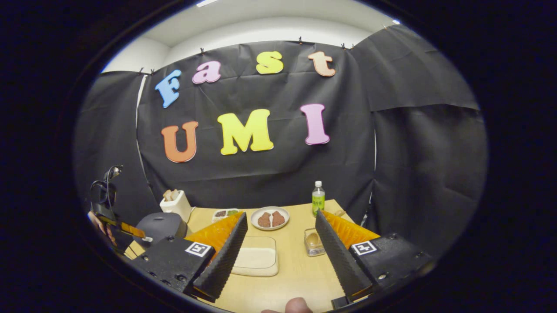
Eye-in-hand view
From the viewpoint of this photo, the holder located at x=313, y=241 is 384 mm away.
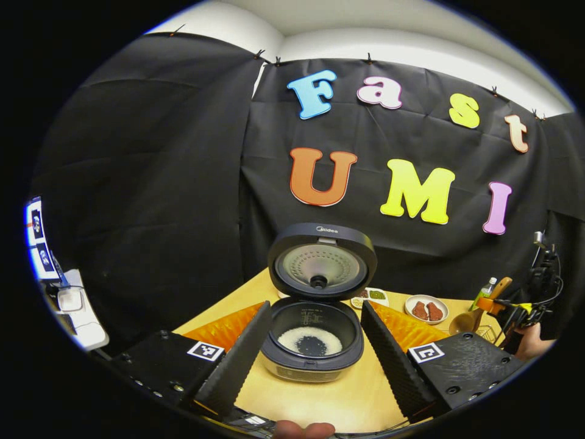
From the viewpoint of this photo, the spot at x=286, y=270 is 411 mm away.
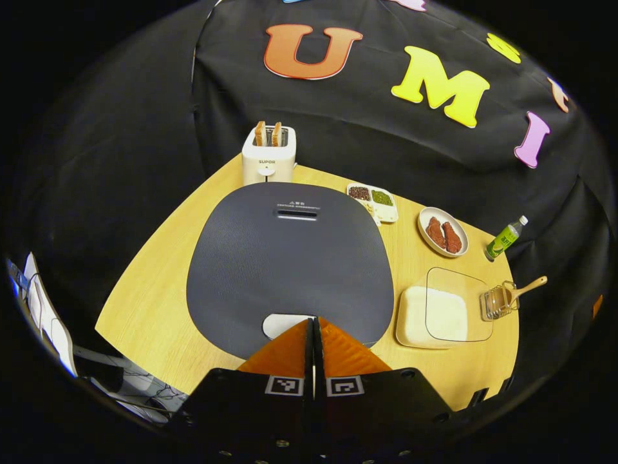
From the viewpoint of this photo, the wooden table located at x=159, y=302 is 291 mm away.
